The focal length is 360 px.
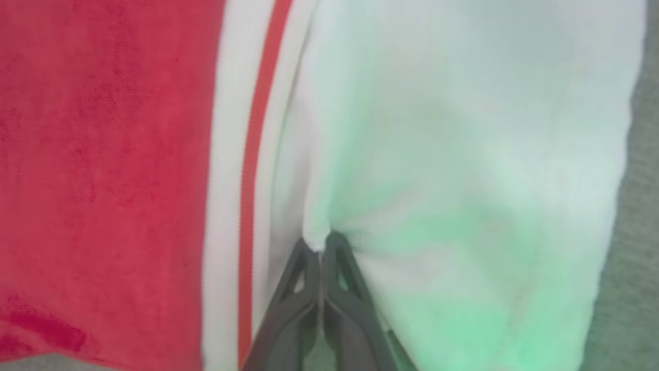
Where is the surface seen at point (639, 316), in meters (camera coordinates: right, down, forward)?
(0.077, 0.033, 0.089)

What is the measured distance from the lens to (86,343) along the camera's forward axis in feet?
0.32

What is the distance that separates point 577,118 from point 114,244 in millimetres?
118

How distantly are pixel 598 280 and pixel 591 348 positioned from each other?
0.02 meters

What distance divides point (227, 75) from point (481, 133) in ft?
0.20

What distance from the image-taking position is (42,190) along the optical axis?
97 millimetres

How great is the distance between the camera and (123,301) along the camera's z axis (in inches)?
3.65

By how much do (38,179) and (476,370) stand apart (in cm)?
12.8

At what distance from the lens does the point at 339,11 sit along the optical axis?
83 millimetres

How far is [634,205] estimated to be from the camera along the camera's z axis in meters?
0.09

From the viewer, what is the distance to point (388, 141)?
0.08m

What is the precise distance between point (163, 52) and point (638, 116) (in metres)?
0.12

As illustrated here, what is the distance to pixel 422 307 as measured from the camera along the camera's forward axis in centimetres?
8.3

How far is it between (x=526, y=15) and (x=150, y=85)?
0.305 feet

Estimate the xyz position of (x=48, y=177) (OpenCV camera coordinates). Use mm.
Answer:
(-81, -2, 97)

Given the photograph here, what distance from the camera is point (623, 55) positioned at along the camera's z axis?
78 mm

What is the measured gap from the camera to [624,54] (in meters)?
0.08

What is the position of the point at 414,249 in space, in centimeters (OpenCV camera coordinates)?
(2.0, 1.5, 8.5)
